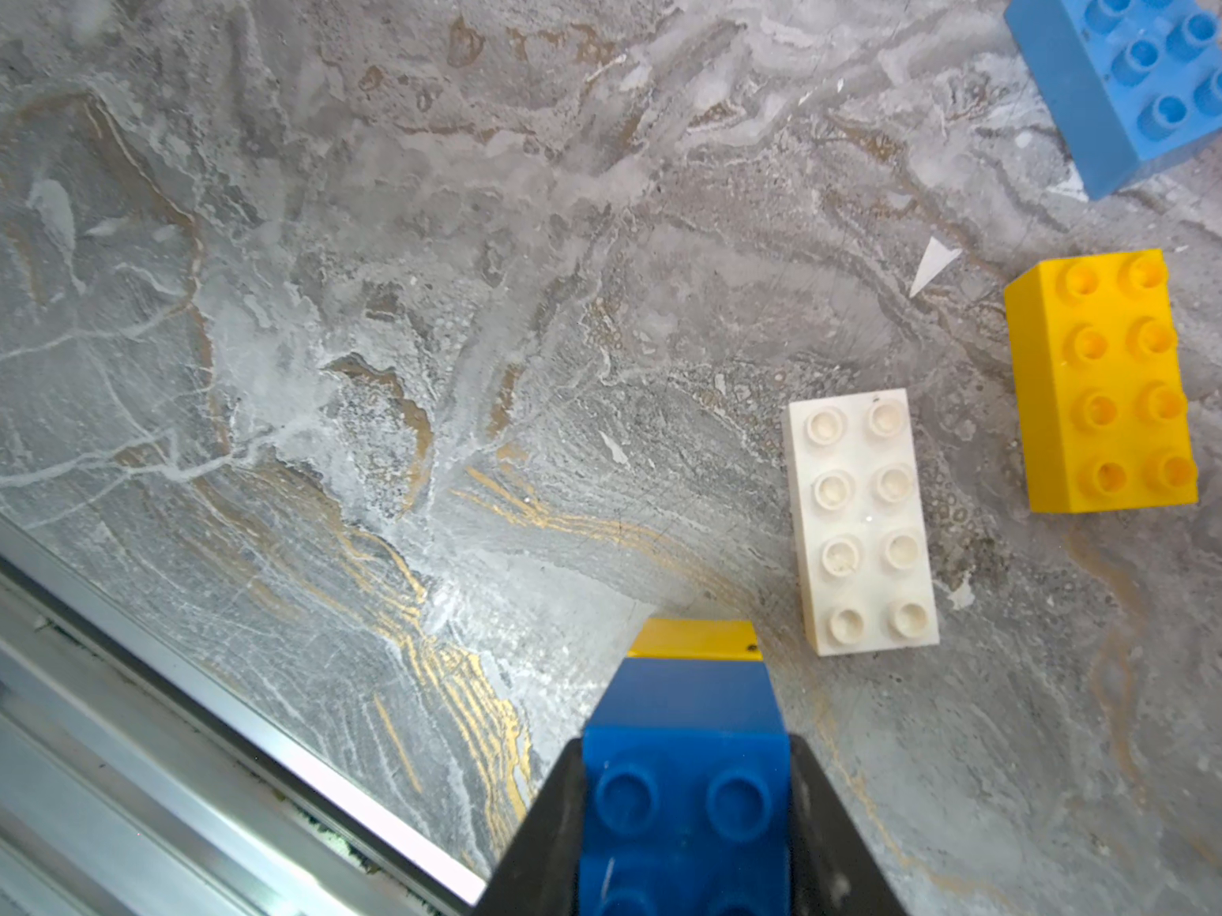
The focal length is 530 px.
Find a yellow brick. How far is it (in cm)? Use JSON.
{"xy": [1090, 307], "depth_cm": 14.3}
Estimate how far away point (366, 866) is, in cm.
16.7
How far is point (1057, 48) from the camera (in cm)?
15.6
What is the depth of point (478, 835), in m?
0.161
